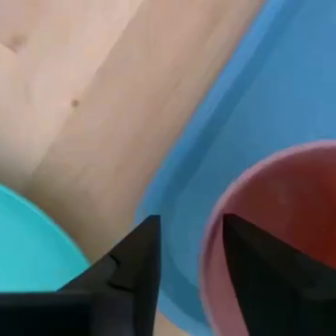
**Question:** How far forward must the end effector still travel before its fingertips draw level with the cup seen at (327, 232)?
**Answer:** 2.8 centimeters or so.

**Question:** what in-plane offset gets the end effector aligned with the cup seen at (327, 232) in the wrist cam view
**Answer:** Shift it 6.9 centimeters right and 2.1 centimeters down.

